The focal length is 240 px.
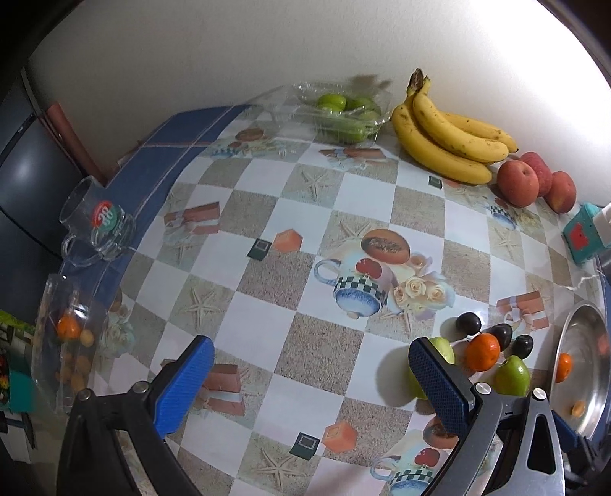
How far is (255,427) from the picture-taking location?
6.71 inches

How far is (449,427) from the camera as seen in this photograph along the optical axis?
5.9 centimetres

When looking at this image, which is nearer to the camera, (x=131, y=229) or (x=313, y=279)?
(x=313, y=279)

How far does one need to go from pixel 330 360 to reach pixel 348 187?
0.636ft

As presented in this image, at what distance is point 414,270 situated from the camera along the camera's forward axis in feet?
0.722

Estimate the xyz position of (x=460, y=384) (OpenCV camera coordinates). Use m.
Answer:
(0.056, 0.043, 0.066)

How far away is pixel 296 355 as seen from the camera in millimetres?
196

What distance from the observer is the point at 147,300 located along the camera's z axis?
230mm

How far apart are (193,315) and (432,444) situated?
26.9 centimetres

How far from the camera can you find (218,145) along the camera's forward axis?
336 mm

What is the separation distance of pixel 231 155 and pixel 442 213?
30.4 centimetres

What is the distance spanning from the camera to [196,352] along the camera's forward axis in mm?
89

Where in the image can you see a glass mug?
(96,229)

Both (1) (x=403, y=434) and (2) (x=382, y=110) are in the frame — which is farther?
(2) (x=382, y=110)

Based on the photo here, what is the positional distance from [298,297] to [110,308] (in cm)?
26.0

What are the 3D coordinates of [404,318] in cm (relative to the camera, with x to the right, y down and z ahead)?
(8.8, 4.6, 20.2)

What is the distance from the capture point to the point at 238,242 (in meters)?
0.250

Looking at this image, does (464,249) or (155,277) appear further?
(155,277)
